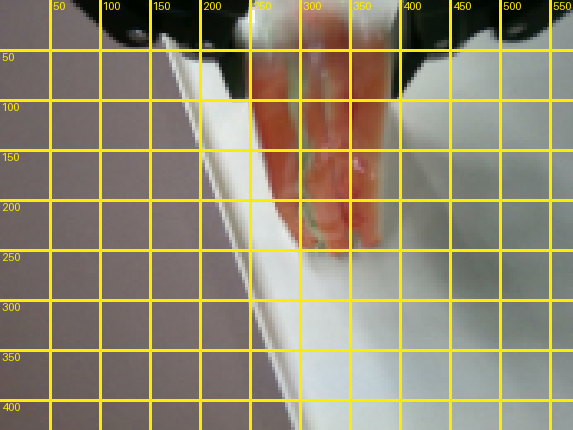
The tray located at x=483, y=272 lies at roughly 0.189 meters from the camera.
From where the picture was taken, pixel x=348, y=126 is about 0.136 meters away.
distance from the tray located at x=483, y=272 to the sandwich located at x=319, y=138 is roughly 0.117 meters
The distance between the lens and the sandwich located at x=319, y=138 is 0.140 meters.
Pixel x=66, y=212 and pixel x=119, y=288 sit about 0.066 meters from each other.
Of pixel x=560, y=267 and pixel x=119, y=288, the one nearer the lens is pixel x=560, y=267.
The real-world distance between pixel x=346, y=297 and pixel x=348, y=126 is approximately 0.099 meters.
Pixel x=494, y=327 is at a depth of 0.183 meters.
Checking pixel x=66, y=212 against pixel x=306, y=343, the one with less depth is pixel x=306, y=343.
